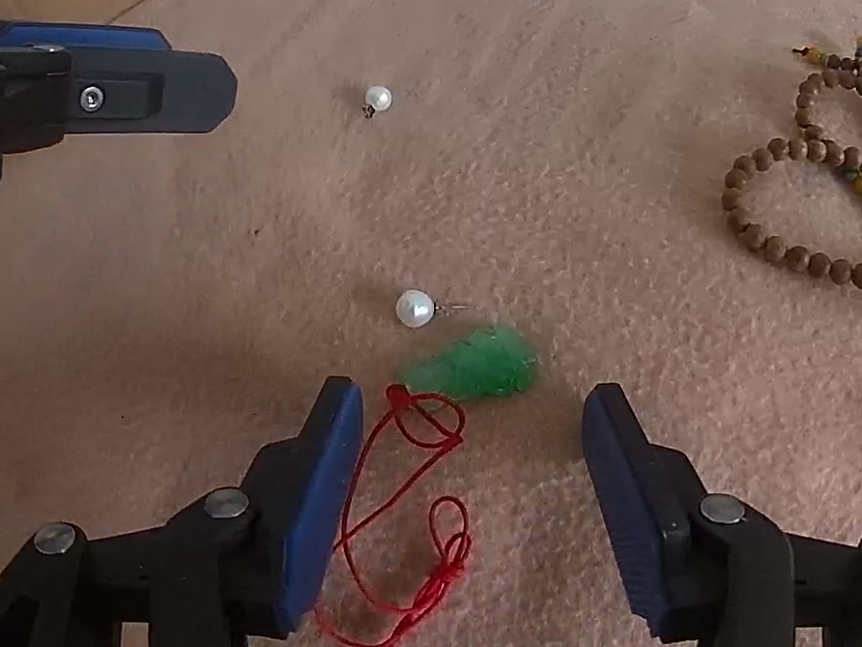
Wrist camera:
(1) What would the green pendant at (475, 363) measure tip to tip?
Solution: about 3.2 centimetres
(2) Estimate how far from the lens the green pendant at (475, 363) is.
Solution: about 13.4 centimetres
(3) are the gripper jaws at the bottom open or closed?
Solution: they're open, with a wide gap between them.
(4) Set the gripper width for the green pendant at (475, 363): how wide is it?
Solution: about 1.5 centimetres
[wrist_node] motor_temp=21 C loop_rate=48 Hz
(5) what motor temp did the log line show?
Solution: 21 c
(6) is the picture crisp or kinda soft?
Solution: it's a bit soft and grainy, though the main objects are still easy to make out.
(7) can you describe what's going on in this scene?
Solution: a gripper with blue-padded black jaws is held over a fuzzy tan surface, with a green pendant on a red cord lying near the jaws. two small white pearl-like pieces sit further back, and a string of brown beads is off to the right. part of another black and blue gripper pokes in at the upper left.
